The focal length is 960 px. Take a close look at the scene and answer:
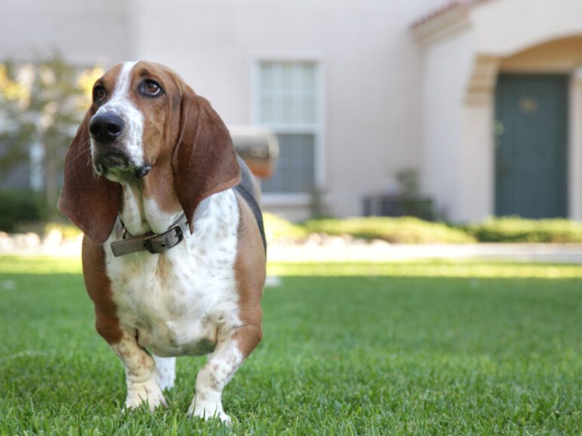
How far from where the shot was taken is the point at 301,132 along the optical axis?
54.9ft

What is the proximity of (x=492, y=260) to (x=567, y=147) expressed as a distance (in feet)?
17.9

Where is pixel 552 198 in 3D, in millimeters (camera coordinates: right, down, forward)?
(4536, -336, 16738)

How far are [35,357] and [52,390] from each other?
31.2 inches

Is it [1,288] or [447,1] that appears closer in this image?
[1,288]

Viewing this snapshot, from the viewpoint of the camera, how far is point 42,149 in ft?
51.1

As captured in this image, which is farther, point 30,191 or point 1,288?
point 30,191

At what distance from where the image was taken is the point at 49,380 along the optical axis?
4.05 metres

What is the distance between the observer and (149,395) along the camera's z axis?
3.41 meters

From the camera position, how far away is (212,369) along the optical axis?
3.18m

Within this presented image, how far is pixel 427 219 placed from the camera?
54.2ft

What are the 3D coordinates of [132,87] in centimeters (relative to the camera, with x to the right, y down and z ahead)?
(-50, -41, 301)

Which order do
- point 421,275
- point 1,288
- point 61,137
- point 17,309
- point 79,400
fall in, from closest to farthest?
point 79,400
point 17,309
point 1,288
point 421,275
point 61,137

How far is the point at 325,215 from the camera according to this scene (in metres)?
16.6

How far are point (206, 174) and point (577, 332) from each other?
150 inches

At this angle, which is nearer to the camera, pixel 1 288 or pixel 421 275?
pixel 1 288

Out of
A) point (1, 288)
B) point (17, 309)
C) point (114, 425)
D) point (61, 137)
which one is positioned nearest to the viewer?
point (114, 425)

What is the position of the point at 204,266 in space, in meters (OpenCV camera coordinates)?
(-0.29, 0.16, 3.22)

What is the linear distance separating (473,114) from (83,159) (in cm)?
1339

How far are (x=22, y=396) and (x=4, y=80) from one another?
11.6 metres

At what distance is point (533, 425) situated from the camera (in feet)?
11.2

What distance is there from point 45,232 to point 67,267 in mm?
4368

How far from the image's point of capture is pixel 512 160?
16609 mm
